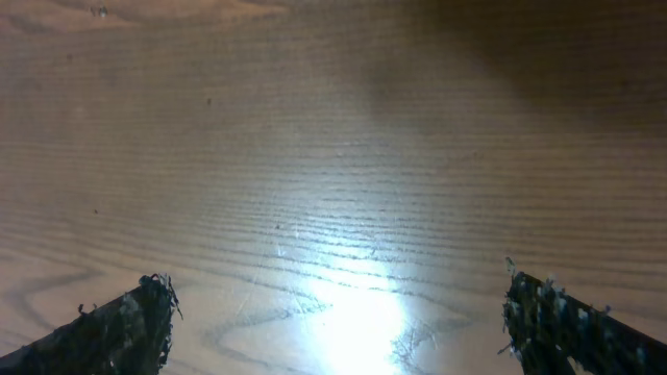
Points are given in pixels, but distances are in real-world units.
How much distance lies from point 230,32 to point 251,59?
20mm

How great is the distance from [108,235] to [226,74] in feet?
0.521

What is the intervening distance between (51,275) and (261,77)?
25.2cm

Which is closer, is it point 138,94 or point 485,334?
point 485,334

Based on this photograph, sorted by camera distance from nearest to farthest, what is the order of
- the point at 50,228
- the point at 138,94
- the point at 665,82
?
the point at 665,82
the point at 138,94
the point at 50,228

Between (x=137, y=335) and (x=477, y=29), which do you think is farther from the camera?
(x=477, y=29)

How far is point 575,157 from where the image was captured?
17.2 cm

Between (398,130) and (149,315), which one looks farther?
(398,130)

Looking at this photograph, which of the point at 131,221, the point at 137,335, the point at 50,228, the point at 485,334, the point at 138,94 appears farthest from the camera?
the point at 50,228

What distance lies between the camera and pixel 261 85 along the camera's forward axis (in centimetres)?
20.4

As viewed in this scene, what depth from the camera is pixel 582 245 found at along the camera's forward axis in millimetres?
179

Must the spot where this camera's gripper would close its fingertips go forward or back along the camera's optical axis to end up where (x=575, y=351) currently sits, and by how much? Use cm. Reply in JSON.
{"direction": "back", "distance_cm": 2.6}

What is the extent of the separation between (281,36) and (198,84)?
6.3 cm

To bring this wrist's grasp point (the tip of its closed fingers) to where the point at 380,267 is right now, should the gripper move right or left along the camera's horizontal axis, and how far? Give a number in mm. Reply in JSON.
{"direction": "right", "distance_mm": 32}

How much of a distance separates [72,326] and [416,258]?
17.2 cm

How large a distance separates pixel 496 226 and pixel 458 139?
54 millimetres

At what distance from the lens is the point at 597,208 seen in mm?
174

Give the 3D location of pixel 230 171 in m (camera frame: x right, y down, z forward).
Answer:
(-0.065, -0.010, 0.220)

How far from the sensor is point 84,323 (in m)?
0.067

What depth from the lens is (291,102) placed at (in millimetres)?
201

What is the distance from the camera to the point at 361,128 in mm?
195

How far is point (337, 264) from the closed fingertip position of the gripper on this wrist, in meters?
0.123

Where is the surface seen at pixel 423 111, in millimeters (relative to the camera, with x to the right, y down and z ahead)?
(51, -40, 185)

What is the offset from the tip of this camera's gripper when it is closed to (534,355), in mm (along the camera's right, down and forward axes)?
(51, 7, -12)

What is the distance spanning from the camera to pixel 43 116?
0.249m

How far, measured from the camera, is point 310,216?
21.4 cm

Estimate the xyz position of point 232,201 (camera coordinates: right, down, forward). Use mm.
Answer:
(-65, 10, 225)
